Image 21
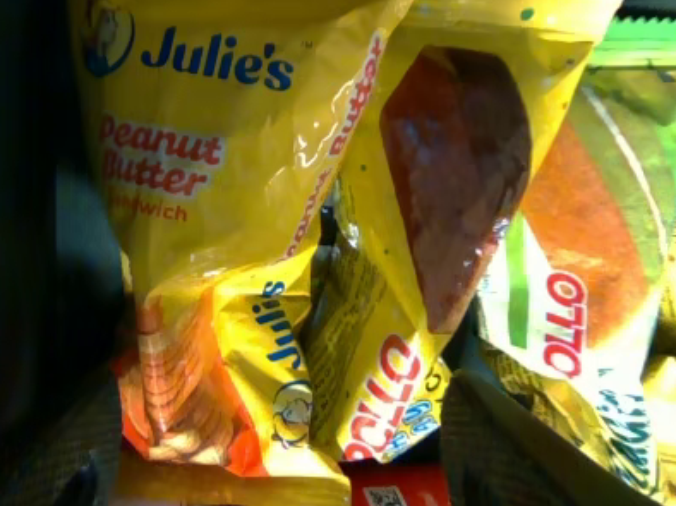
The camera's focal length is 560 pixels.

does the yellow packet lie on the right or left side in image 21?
left
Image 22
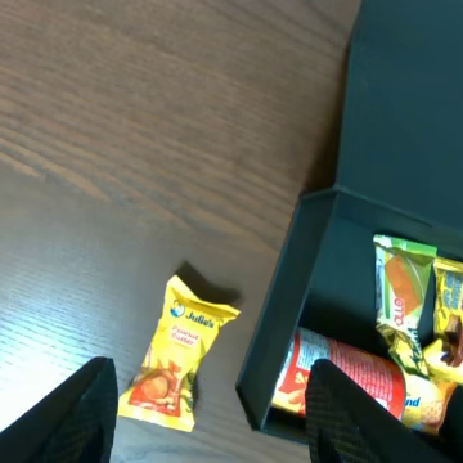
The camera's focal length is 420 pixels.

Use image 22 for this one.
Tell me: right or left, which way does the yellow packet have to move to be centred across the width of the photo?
right
